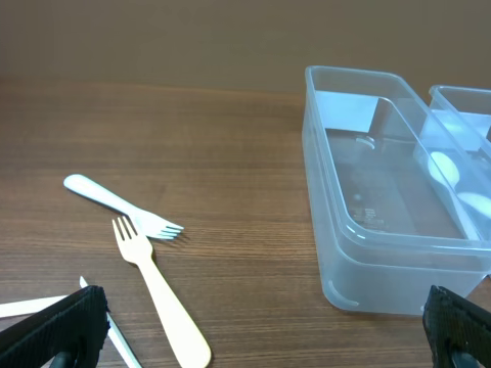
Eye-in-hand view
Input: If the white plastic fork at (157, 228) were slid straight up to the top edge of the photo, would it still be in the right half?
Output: no
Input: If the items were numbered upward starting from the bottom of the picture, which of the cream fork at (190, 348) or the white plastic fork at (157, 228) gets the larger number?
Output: the white plastic fork
